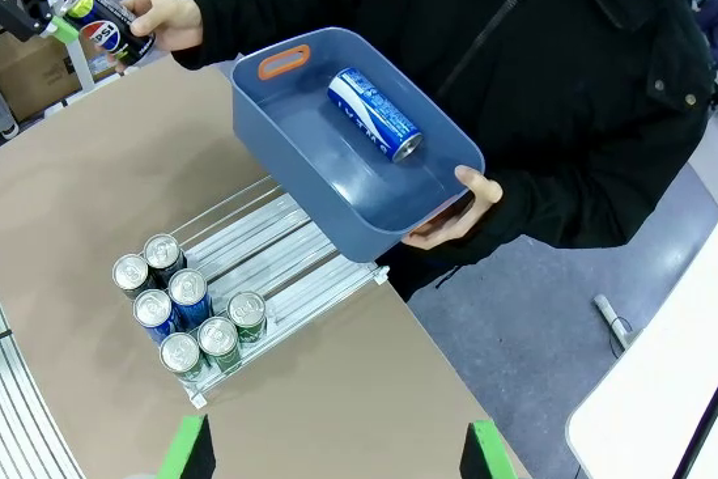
Q: What width must the gripper clear to close on the green can at column 246, row 306?
A. 23 mm
B. 92 mm
C. 46 mm
D. 184 mm
A: C
Q: which one closer to camera, the green can at column 246, row 306 or the blue bin?
A. the blue bin
B. the green can
A: A
Q: From where this photo was taken, how far away is the blue-and-white can at column 351, row 90?
A. 564 mm
B. 308 mm
A: A
